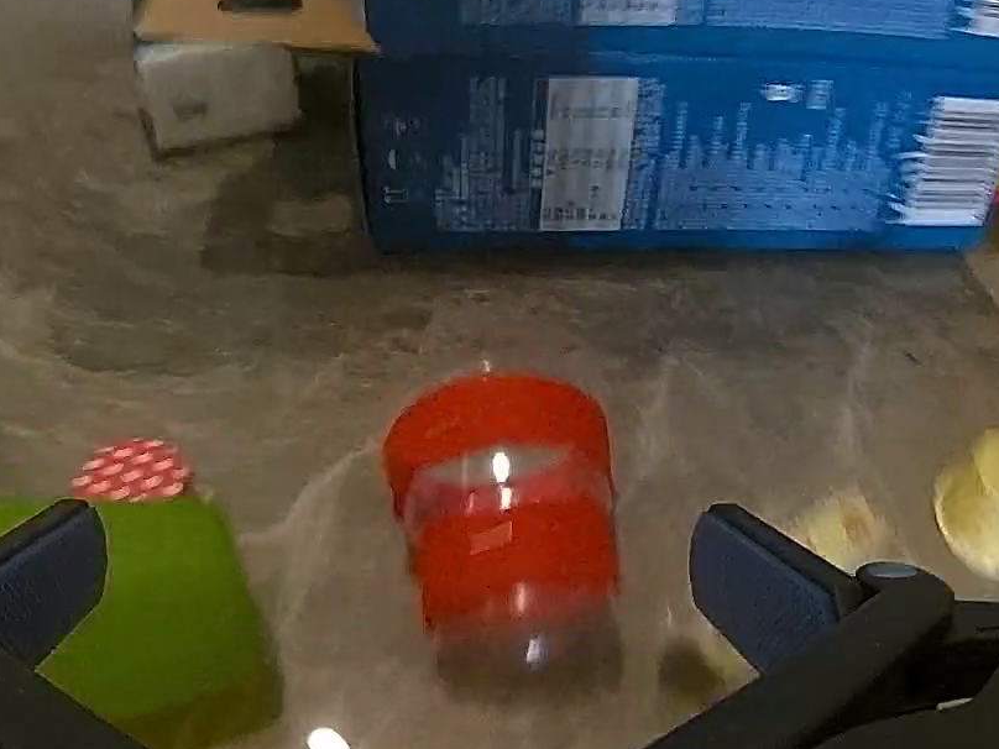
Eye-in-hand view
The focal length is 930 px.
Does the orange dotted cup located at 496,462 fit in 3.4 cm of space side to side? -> No
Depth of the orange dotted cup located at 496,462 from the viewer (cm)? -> Roughly 24.1 cm
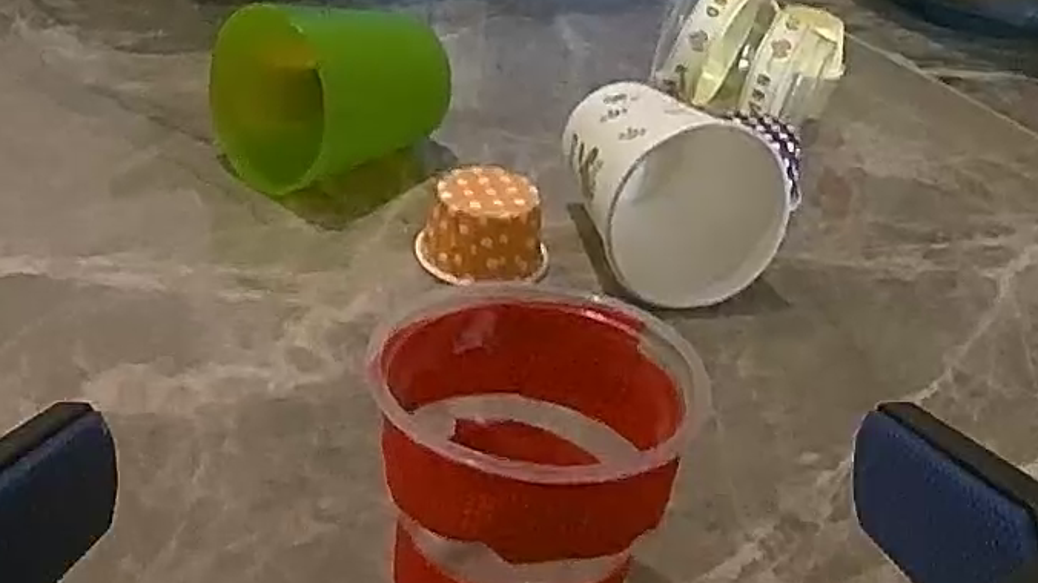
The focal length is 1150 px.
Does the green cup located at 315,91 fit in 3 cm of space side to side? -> No
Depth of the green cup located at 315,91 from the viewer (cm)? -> Roughly 44.8 cm
